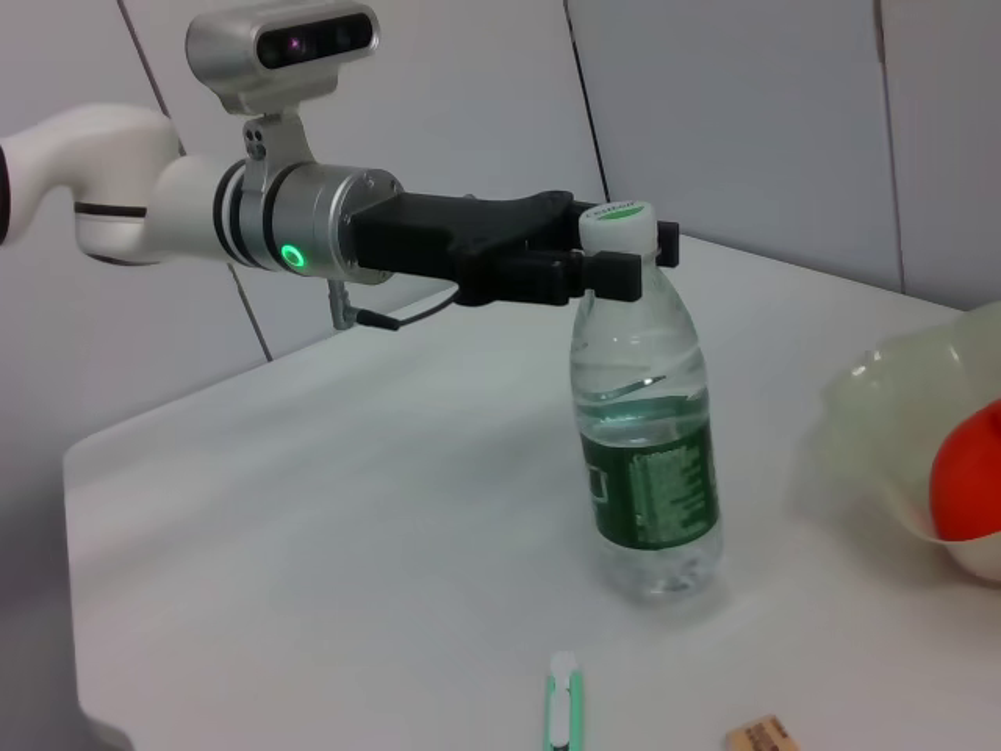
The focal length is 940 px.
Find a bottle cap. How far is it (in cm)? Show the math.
Location: (623, 226)
Endpoints: (579, 227), (656, 227)
Size in pixels = 656 − 579 = 77 px
Real size ≈ 3.1 cm
Distance from the camera = focal length × real size / size in pixels = 940 × 3.1 / 77 = 37.8 cm
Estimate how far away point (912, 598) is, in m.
0.422
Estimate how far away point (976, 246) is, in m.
0.625
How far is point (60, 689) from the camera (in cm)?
90.5
